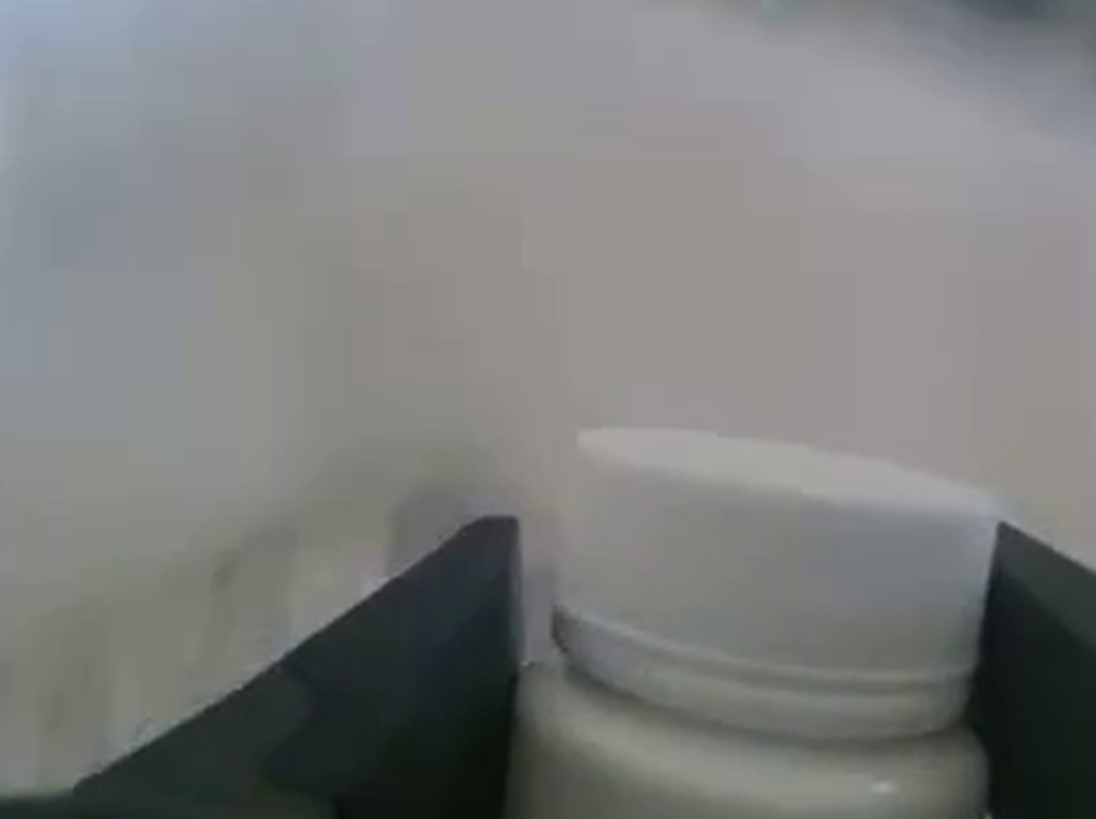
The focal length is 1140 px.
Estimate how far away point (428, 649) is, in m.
0.077
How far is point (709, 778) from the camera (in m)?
0.081
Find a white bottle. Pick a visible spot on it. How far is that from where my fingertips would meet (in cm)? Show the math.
Where the fingertips would meet: at (741, 588), depth ≈ 10.9 cm
White bottle: at (747, 764), depth ≈ 8.2 cm
Forward = object depth − fingertip depth = 8.2 − 10.9 = -2.7 cm
Right of the fingertips ≈ -0.2 cm
Down from the fingertips ≈ 0.8 cm
Total distance = √(forward² + right² + down²) = √((-2.7)² + (-0.2)² + 0.8²) = 2.8 cm
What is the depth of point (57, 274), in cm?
26.1
